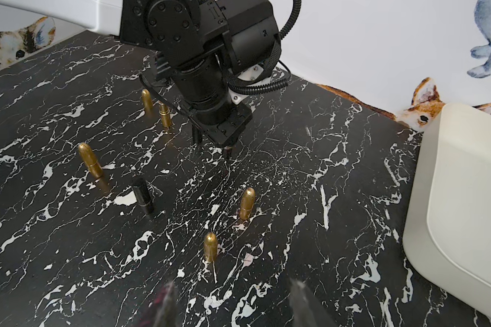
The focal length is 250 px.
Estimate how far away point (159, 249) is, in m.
0.365
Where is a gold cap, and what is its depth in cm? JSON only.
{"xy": [87, 154], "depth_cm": 38.7}
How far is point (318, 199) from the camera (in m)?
0.436
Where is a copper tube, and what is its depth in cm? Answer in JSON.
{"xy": [210, 239], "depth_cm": 31.2}
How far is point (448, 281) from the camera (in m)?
0.336
